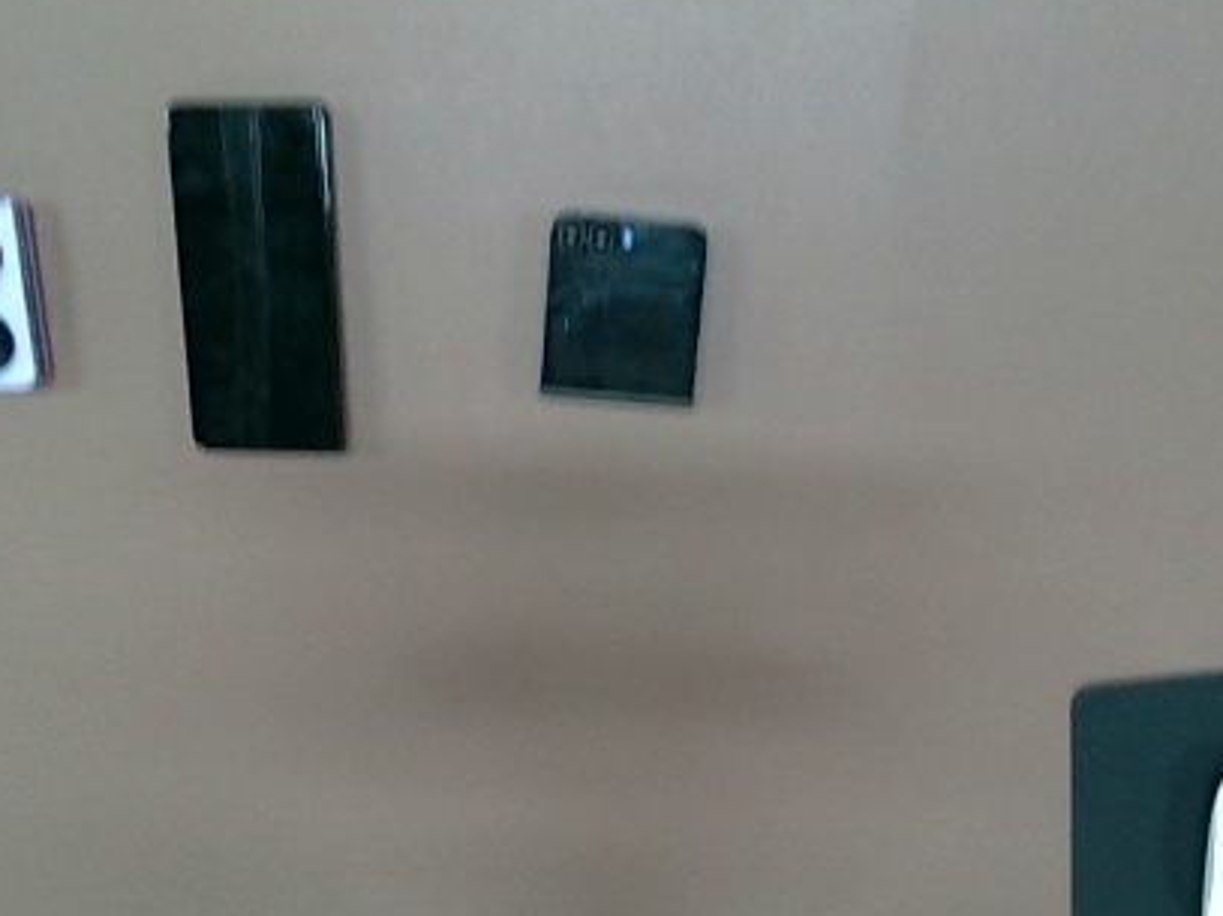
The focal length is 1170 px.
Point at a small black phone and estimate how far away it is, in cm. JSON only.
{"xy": [626, 271], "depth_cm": 51.9}
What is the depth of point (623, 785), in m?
0.602
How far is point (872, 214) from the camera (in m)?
0.517
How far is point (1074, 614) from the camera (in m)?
0.568
